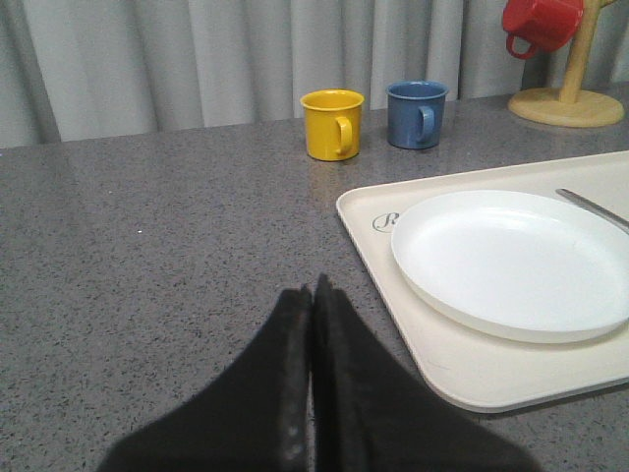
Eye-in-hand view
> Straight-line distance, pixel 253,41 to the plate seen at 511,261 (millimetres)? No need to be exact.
475 mm
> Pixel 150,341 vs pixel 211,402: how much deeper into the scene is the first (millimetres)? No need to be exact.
264 mm
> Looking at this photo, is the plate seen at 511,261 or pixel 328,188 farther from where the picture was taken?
pixel 328,188
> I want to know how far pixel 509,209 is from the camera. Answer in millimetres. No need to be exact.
447 mm
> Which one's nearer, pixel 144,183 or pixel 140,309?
pixel 140,309
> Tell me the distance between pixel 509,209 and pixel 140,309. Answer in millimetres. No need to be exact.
330 mm
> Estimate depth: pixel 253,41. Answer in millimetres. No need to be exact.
684 mm
